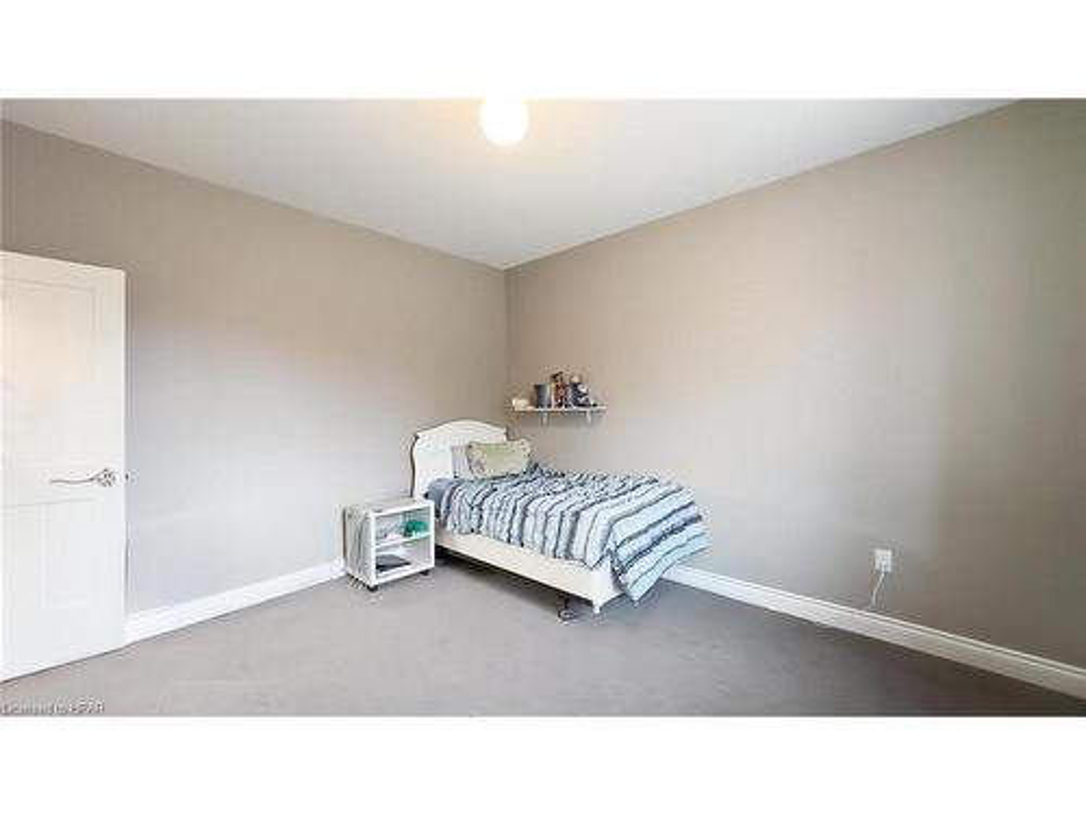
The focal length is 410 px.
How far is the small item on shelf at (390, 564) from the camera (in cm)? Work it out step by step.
Edge pixels: (375, 569), (409, 560)
Real size: about 25.0 cm
Size in pixels = sqrt((409 - 375)^2 + (569 - 560)^2) = 35 px
Distance from the camera = focal length * real size / size in pixels = 410 * 25.0 / 35 = 292.9 cm
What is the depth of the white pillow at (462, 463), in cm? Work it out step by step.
Edge pixels: (460, 444), (464, 479)
Real size: about 31.2 cm
Size in pixels = sqrt((464 - 460)^2 + (479 - 444)^2) = 35 px
Distance from the camera = focal length * real size / size in pixels = 410 * 31.2 / 35 = 365.5 cm
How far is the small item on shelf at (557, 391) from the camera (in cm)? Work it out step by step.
Edge pixels: (557, 371), (562, 407)
Real size: about 31.4 cm
Size in pixels = sqrt((562 - 557)^2 + (407 - 371)^2) = 36 px
Distance from the camera = focal length * real size / size in pixels = 410 * 31.4 / 36 = 357.6 cm
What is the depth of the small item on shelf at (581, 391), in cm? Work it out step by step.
Edge pixels: (573, 375), (586, 407)
Real size: about 28.3 cm
Size in pixels = sqrt((586 - 573)^2 + (407 - 375)^2) = 35 px
Distance from the camera = focal length * real size / size in pixels = 410 * 28.3 / 35 = 331.5 cm
